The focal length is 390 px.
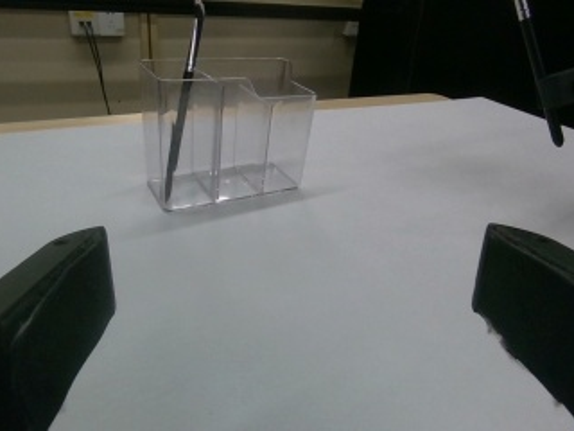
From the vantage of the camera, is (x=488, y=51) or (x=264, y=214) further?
(x=488, y=51)

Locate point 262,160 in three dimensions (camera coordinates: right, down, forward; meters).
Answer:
(-0.020, -0.044, 0.314)

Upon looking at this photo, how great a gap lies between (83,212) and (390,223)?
0.794 feet

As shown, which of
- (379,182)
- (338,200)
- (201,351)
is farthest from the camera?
(379,182)

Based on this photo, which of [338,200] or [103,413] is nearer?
[103,413]

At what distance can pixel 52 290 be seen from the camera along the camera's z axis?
0.201 ft

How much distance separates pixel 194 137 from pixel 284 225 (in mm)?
94

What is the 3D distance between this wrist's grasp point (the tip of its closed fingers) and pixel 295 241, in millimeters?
174

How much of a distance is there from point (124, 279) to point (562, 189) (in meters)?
0.438

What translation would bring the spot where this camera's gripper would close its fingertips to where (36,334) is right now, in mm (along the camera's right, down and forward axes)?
(-39, 11, -57)

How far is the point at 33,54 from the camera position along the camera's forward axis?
3.899ft

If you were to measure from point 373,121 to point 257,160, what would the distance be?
29.0 centimetres

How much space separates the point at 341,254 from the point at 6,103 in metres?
1.402

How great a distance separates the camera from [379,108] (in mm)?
600

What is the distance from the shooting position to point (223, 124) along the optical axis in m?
0.277

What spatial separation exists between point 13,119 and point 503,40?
1.615m

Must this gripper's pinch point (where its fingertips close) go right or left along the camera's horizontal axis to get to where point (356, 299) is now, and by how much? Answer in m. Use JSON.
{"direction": "right", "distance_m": 0.042}

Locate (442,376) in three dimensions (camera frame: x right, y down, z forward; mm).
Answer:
(79, 83, 206)

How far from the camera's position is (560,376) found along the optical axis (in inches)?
2.76

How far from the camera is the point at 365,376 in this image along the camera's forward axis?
199mm

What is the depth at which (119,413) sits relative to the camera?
163mm

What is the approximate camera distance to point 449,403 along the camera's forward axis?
194 mm

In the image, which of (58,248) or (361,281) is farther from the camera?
(361,281)

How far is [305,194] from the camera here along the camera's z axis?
349 mm

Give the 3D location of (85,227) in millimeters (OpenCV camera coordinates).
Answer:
(-145, 8, 268)

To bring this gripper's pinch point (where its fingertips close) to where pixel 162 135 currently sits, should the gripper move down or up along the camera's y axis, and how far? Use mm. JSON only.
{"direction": "up", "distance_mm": 62}

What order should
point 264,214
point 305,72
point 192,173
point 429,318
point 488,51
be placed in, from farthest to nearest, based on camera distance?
point 305,72 > point 488,51 > point 264,214 > point 192,173 > point 429,318
